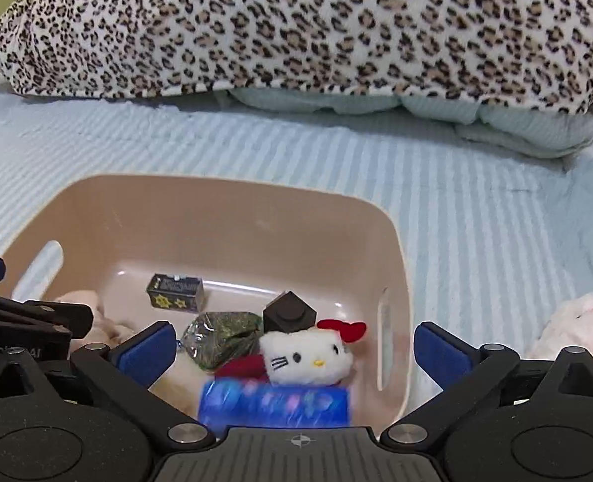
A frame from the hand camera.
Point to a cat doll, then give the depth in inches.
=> [307, 356], 10.3 in
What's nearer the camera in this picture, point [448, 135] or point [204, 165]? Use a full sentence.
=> In this photo, of point [448, 135] and point [204, 165], the one closer to the camera is point [204, 165].
